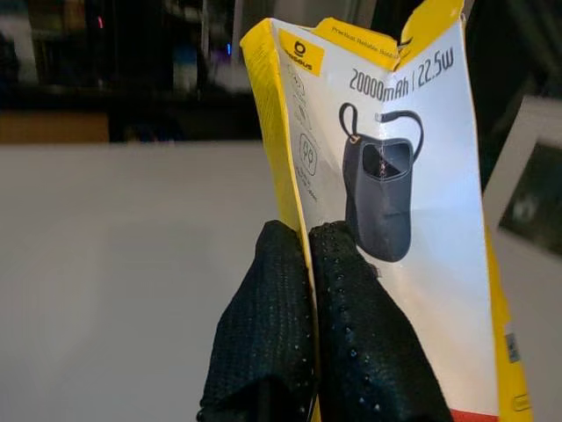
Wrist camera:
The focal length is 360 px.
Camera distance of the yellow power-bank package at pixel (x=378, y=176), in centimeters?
14.1
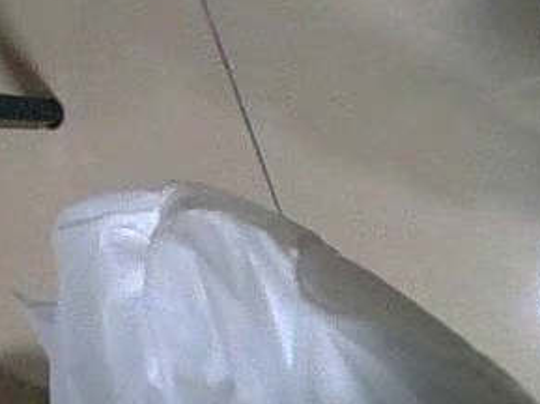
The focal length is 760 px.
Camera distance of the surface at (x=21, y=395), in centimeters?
75.1
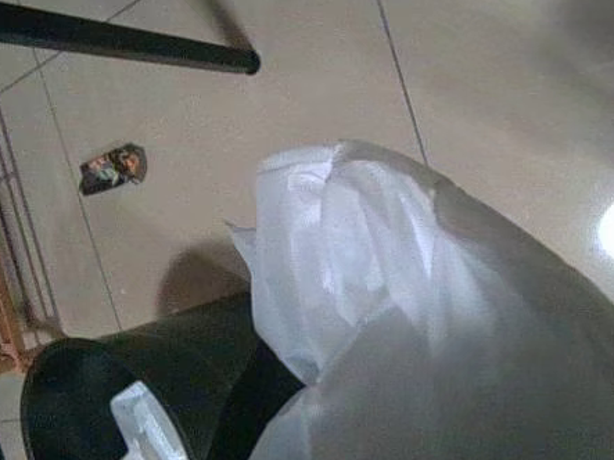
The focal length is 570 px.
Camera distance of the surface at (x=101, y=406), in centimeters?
74.0
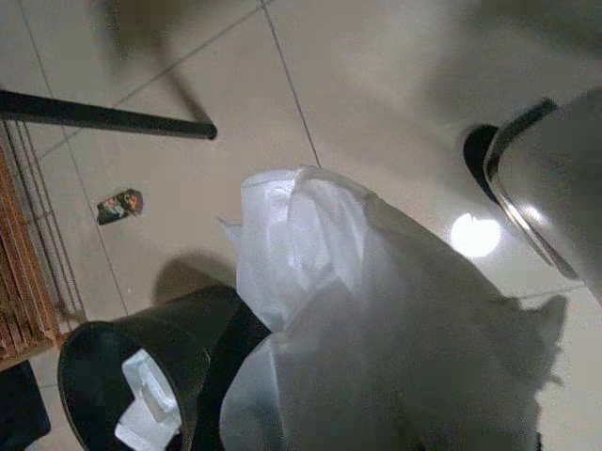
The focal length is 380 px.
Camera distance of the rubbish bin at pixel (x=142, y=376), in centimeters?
68.0
